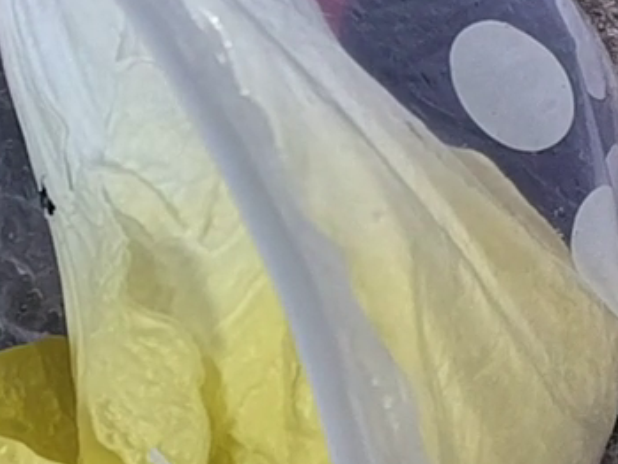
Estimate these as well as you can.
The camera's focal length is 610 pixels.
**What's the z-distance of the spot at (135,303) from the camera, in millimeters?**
I'd estimate 99 mm.

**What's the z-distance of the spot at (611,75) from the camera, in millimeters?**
I'd estimate 274 mm.

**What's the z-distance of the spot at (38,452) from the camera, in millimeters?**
I'd estimate 101 mm.

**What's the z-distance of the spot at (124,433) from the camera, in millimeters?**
I'd estimate 96 mm.

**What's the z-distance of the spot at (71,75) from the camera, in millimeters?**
I'd estimate 115 mm.

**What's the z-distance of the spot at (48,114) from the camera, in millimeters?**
I'd estimate 121 mm.

